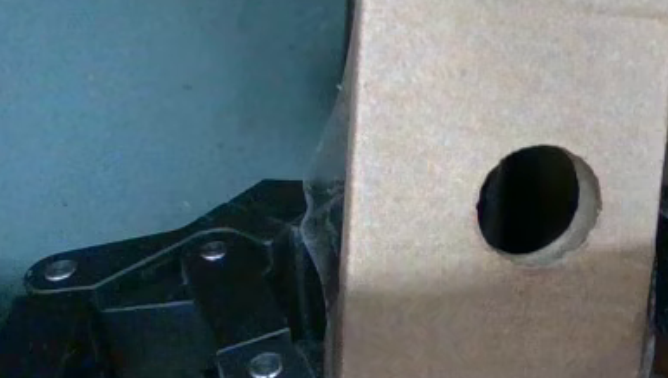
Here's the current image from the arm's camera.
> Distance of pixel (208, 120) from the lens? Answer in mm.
279 mm, roughly.
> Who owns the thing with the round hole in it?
The photo can't tell me who owns it.
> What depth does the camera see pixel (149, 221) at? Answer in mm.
Close to 286 mm.
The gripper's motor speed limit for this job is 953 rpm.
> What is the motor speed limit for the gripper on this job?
The gripper's motor speed limit is 953 rpm.
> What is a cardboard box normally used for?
Storing or shipping things
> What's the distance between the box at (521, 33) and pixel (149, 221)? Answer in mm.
Roughly 201 mm.
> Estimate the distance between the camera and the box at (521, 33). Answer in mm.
It's about 111 mm away.
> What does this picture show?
A tan cardboard box with a round hole in it stands in front of black metal or plastic linkage parts, against a blue-grey surface.
